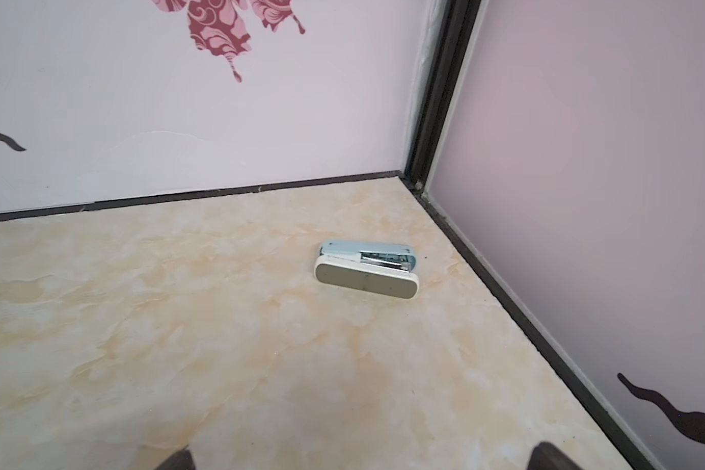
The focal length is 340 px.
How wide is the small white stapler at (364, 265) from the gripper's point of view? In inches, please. roughly 2.0 inches
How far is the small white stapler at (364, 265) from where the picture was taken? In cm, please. roughly 34.4 centimetres
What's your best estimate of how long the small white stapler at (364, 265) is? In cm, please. roughly 9.7 centimetres
